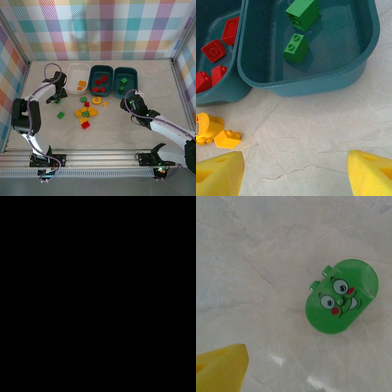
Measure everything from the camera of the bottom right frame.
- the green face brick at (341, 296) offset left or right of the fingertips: right by 0.6 inches
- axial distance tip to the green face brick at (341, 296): 1.7 inches
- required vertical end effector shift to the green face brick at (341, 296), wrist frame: up by 0.4 inches
